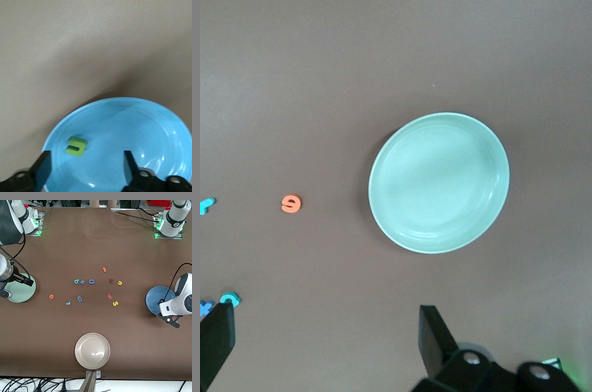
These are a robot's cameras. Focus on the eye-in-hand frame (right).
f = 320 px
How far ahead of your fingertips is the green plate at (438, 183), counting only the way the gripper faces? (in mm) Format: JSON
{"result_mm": 292}
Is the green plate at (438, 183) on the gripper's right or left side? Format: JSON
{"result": "right"}
